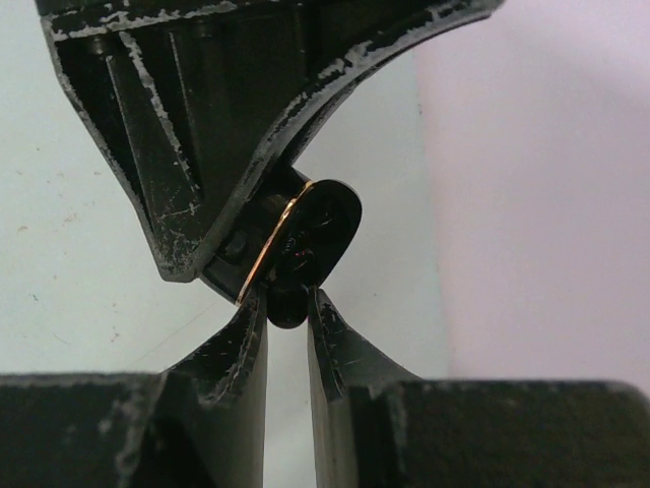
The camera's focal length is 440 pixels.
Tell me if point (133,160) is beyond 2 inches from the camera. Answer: yep
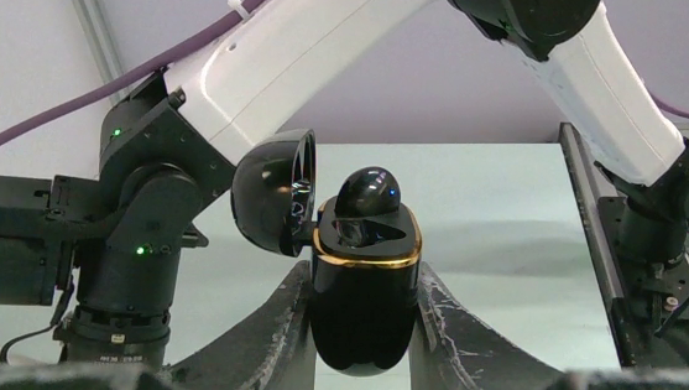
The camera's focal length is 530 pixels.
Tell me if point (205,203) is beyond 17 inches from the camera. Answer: nope
